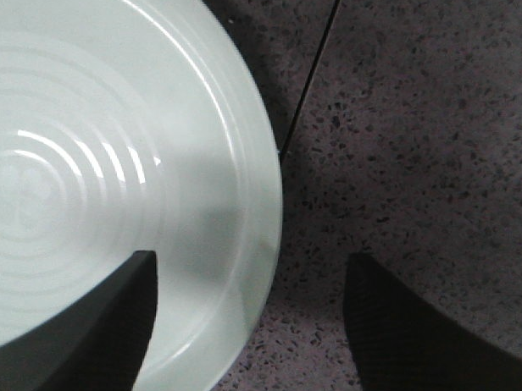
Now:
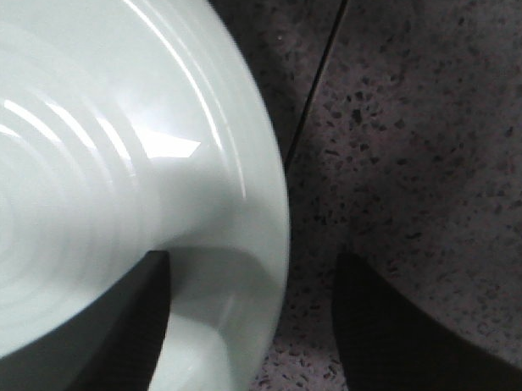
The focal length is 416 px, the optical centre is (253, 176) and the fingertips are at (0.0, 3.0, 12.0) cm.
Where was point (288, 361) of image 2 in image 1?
[281, 328]
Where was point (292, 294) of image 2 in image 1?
[285, 269]
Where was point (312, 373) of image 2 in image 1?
[301, 339]
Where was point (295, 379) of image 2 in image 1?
[286, 344]
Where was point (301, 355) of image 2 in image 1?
[291, 323]
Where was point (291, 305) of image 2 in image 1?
[284, 277]
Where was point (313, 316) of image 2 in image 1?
[302, 288]
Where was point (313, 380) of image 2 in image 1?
[301, 345]
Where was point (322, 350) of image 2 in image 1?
[309, 318]
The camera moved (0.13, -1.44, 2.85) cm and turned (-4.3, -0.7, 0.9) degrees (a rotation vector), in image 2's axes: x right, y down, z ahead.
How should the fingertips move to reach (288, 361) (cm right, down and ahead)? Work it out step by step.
In image 1: (281, 328)
Lens distortion: small
Corrected for the turn = (281, 328) rotated by (4.3, 0.7, -0.9) degrees = (287, 293)
Disparity in y = 293 - 361 = -68 px
Pixels from centre = 293 - 176 = 117 px
Depth = (focal length * move down - pixels from centre * move ahead) / disparity = (416 * (-1.44) - 117 * 2.85) / (-68) = (-599.04 - 333.45) / (-68) = -932.49 / (-68) = 13.7 cm
Right of the camera = (x - centre x) * depth / focal length = (288 - 253) * 13.7 / 416 = 1.2 cm
Down from the camera = (y - centre y) * depth / focal length = (361 - 176) * 13.7 / 416 = 6.1 cm
Offset = (right, down, depth) - fingertips = (1.2, 6.1, 13.7) - (0.0, 3.0, 12.0) = (1.2, 3.1, 1.7) cm
Between the fingers? no
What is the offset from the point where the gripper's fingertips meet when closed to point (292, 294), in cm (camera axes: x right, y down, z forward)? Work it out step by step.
In image 1: (285, 269)
Lens distortion: small
Corrected for the turn = (285, 269) rotated by (4.3, 0.7, -0.9) degrees = (291, 236)
Disparity in y = 236 - 294 = -58 px
Pixels from centre = 236 - 176 = 60 px
Depth = (focal length * move down - pixels from centre * move ahead) / disparity = (416 * (-1.44) - 60 * 2.85) / (-58) = (-599.04 - 171) / (-58) = -770.04 / (-58) = 13.3 cm
Right of the camera = (x - centre x) * depth / focal length = (292 - 253) * 13.3 / 416 = 1.2 cm
Down from the camera = (y - centre y) * depth / focal length = (294 - 176) * 13.3 / 416 = 3.8 cm
Offset = (right, down, depth) - fingertips = (1.2, 3.8, 13.3) - (0.0, 3.0, 12.0) = (1.2, 0.8, 1.3) cm
Between the fingers? maybe
